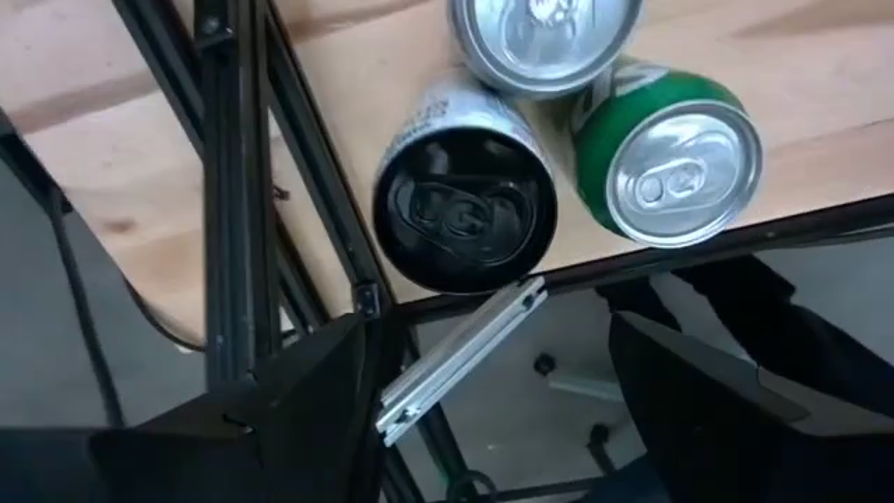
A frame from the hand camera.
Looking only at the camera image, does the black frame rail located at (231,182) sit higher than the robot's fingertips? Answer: yes
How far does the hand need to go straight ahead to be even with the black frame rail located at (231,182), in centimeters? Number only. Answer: 8.9
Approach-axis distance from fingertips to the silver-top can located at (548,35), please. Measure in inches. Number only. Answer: 2.5
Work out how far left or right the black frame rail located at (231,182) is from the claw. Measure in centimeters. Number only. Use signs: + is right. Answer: -10.1
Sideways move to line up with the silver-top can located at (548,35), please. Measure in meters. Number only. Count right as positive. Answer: 0.021
